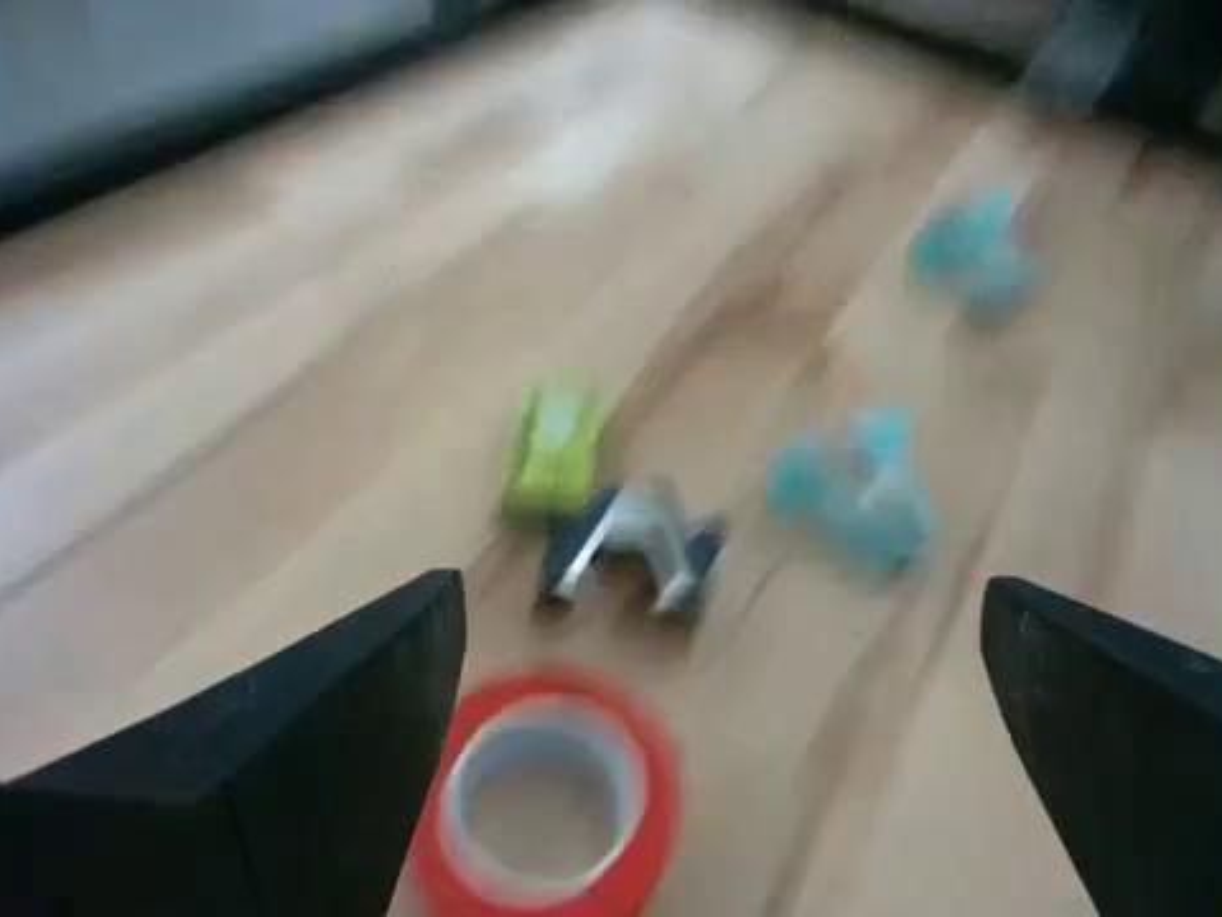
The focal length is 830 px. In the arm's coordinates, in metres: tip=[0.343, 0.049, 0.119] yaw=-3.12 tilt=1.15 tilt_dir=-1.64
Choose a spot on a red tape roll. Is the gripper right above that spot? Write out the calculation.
Red tape roll: pixel (538, 801)
Spot straight below the gripper: (611, 887)
Gap right in the image ≈ -0.016 m
Gap up in the image ≈ 0.025 m
Image right, in the arm's axes = (cos(yaw), sin(yaw)) = (cos(-3.12), sin(-3.12)) = (-1.000, -0.022)
Image up, in the arm's axes = (-sin(yaw), cos(yaw)) = (0.022, -1.000)
Move = gap right × image right + gap up × image up = -0.016 × (-1.000, -0.022) + 0.025 × (0.022, -1.000) = (0.017, -0.025) m
Target = tip + move = (0.343, 0.049) + (0.017, -0.025) = (0.360, 0.024) m
Distance to move = √(0.017² + (-0.025)²) = 0.030 m
Lined up (within 0.02 m)? 0.030 ≥ 0.02, so no
